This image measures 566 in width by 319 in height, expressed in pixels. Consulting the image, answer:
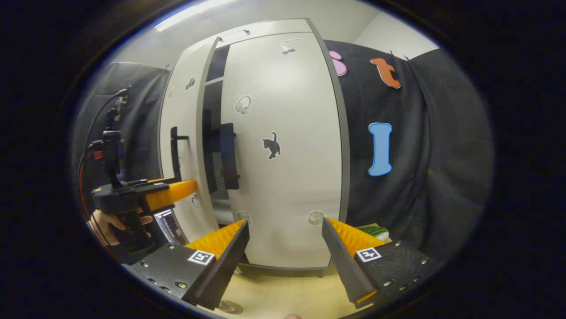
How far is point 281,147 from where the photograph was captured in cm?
26.8

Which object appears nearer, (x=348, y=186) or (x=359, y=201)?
(x=348, y=186)

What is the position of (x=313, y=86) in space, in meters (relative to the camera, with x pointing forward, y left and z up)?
(0.240, -0.061, 0.175)

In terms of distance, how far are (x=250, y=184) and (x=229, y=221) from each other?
0.487 feet

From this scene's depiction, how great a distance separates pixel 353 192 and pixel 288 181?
475mm

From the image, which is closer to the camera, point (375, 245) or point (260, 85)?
point (375, 245)

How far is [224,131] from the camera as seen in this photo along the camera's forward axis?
0.246 metres

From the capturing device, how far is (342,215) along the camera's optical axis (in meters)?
0.264

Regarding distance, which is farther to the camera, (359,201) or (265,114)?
(359,201)

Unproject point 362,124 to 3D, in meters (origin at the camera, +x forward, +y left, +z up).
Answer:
(0.552, -0.364, 0.199)

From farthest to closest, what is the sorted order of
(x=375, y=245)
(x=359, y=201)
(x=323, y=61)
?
(x=359, y=201)
(x=323, y=61)
(x=375, y=245)

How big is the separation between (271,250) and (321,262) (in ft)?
0.505

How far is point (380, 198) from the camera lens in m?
0.578

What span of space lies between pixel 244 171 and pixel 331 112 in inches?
8.70

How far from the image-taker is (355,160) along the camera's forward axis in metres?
0.581

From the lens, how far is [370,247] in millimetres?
73

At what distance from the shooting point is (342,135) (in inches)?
9.69

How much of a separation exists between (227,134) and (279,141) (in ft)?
0.327

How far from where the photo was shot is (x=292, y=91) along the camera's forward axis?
0.249 meters

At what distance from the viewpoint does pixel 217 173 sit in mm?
597

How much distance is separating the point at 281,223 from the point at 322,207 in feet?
0.332

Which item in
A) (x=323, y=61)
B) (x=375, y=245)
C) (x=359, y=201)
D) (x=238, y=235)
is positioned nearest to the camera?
(x=375, y=245)

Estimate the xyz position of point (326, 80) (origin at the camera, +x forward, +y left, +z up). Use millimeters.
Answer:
(233, -88, 191)
